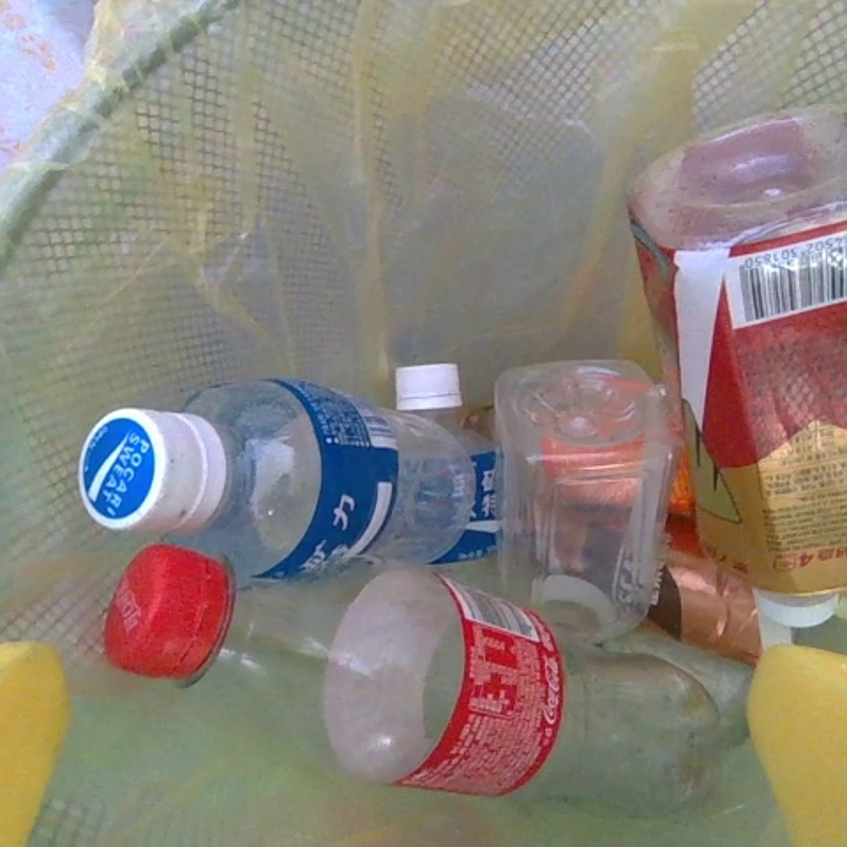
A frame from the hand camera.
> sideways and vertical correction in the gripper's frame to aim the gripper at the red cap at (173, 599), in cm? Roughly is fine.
left 5 centimetres, down 4 centimetres
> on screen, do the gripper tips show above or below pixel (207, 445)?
below
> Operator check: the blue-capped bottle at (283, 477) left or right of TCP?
left
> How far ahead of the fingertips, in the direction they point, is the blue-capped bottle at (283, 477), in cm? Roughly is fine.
9 centimetres
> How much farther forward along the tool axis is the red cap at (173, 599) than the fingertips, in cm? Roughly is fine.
6 centimetres
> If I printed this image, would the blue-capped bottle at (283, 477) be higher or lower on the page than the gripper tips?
higher
